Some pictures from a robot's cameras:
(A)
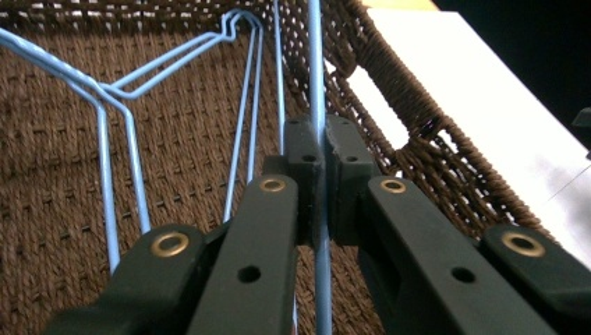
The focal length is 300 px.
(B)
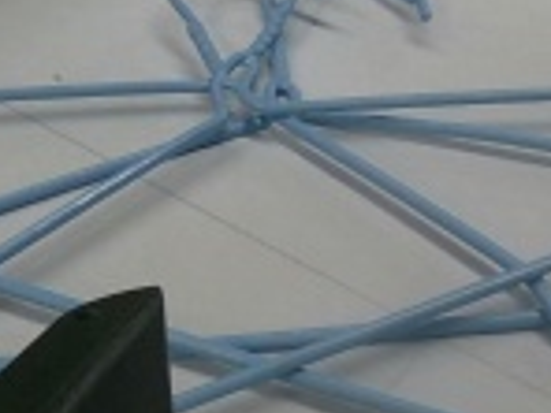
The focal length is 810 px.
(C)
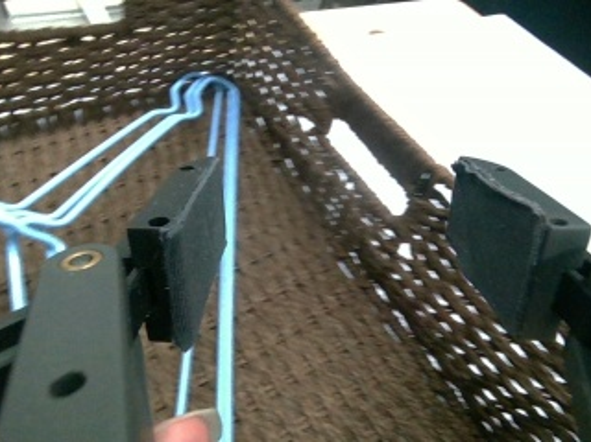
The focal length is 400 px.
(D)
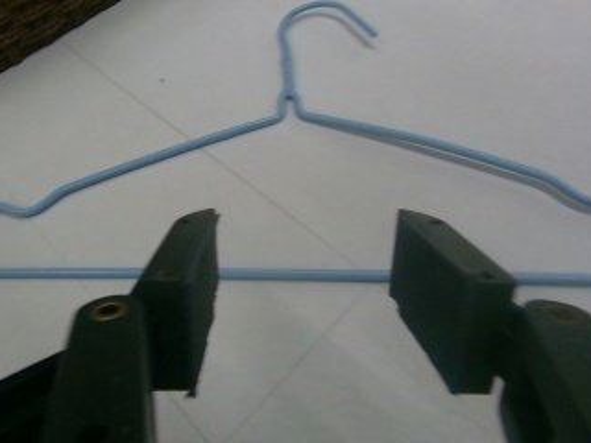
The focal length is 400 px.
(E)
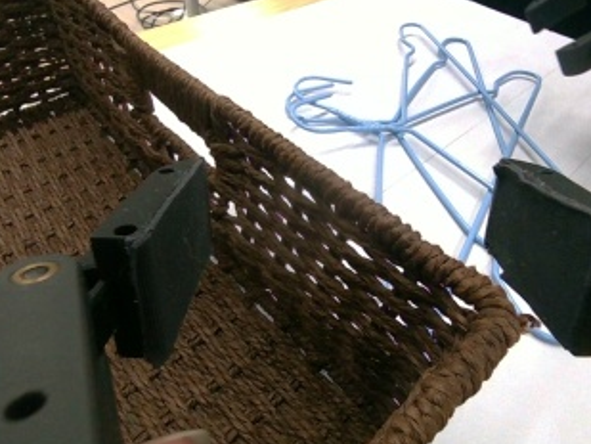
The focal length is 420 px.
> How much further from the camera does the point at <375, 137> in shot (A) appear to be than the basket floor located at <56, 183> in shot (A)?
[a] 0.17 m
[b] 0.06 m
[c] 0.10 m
b
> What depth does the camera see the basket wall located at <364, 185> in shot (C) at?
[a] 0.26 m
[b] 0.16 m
a
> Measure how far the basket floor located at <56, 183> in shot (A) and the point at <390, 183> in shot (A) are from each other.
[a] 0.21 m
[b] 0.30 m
a
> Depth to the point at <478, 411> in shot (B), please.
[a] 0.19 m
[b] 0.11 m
a
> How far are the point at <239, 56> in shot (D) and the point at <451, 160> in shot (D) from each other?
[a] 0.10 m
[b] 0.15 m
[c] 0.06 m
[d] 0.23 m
b
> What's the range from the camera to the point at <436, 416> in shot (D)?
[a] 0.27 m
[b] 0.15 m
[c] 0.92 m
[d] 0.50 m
b
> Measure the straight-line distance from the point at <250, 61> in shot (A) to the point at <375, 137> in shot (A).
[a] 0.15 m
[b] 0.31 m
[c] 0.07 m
a
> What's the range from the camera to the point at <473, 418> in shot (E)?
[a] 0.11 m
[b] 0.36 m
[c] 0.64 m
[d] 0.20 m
d
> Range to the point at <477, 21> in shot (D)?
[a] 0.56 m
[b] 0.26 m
b
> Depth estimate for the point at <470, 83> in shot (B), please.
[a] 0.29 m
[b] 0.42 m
a
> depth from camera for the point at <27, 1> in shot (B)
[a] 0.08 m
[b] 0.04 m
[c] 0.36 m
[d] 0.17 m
c
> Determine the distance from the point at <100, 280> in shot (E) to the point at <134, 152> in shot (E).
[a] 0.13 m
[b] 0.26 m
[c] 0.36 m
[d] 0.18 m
b
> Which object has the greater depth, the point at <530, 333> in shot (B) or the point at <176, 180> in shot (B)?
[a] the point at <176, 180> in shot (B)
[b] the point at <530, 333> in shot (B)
a
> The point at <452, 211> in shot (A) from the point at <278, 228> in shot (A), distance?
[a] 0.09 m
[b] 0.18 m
b
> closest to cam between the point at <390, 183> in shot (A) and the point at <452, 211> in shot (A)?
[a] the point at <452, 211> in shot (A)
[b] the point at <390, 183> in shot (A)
b
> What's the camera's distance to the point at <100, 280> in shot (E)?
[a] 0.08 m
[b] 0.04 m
a
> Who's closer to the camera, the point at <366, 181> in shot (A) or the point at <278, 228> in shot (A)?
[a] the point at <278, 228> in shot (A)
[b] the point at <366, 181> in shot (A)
a
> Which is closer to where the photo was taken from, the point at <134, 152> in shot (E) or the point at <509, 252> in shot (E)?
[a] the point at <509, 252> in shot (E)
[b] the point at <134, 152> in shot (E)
a
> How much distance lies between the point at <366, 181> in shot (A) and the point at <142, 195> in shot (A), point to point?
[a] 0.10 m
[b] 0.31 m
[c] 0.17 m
c
